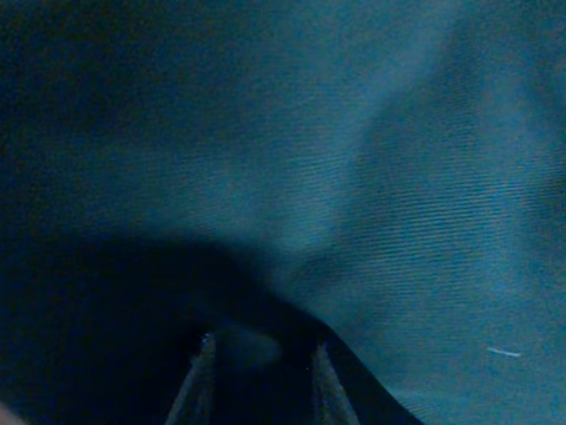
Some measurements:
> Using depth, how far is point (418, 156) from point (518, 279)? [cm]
around 4.2 cm
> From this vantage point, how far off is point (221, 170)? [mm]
around 91 mm
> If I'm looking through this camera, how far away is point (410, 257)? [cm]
around 9.6 cm
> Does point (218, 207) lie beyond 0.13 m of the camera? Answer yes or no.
no
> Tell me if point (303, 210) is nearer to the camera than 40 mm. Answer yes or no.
no
